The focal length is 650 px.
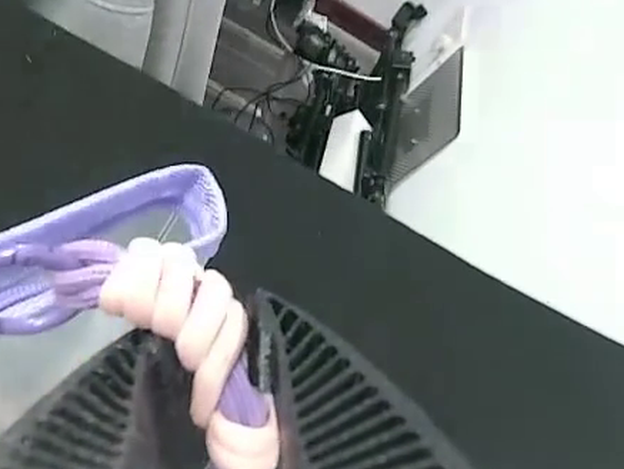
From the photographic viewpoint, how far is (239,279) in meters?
0.426

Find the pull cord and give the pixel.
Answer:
(227, 418)

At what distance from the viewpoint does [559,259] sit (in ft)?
2.697

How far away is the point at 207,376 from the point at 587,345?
0.511m

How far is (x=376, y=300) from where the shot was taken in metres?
0.474

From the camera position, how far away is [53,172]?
0.395m

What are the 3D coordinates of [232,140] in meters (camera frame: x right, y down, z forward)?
(-0.060, -0.070, 0.477)

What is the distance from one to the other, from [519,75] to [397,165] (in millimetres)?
332

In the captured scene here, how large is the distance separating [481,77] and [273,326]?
116.9 cm

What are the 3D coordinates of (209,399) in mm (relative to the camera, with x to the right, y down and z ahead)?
(-19, 31, 121)

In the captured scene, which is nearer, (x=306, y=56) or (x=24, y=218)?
(x=24, y=218)

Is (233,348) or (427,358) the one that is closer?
(233,348)

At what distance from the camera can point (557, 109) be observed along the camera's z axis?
97.4 cm

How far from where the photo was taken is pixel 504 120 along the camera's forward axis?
1.076 meters

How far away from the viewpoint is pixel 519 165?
0.991 meters

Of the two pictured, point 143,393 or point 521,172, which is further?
point 521,172

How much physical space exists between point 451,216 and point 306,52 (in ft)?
2.692

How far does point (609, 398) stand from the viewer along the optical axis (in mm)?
545
